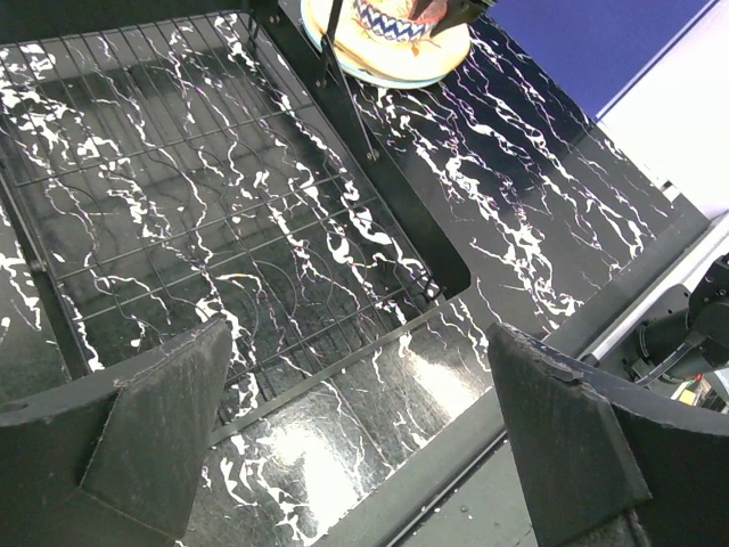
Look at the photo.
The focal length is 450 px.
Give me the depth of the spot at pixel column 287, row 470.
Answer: 32.9 cm
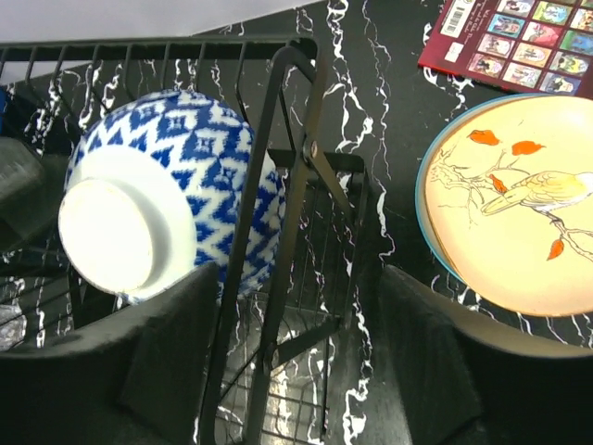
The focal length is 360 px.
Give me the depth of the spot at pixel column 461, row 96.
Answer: 39.2 cm
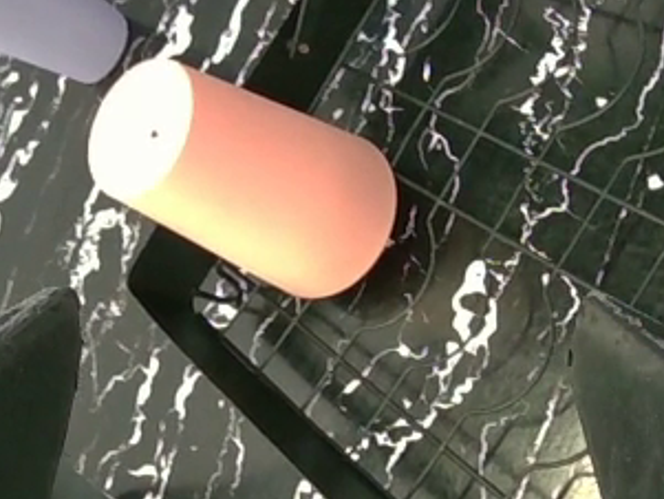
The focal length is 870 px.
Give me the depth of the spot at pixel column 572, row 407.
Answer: 36.8 cm
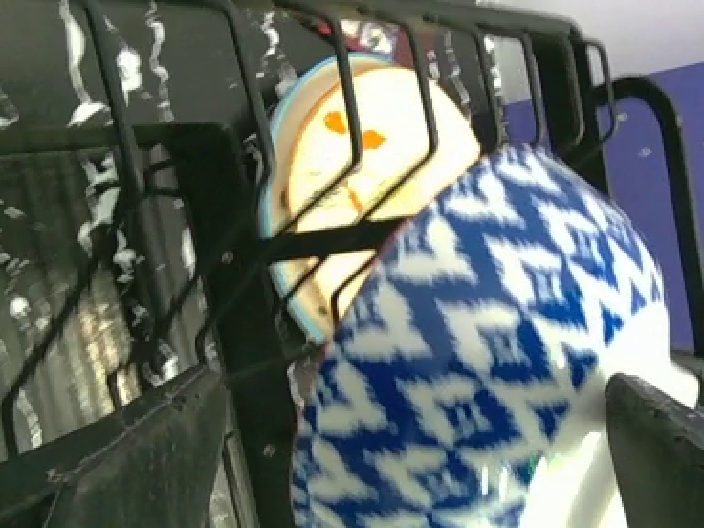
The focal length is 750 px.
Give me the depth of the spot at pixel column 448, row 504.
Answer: 14.1 cm
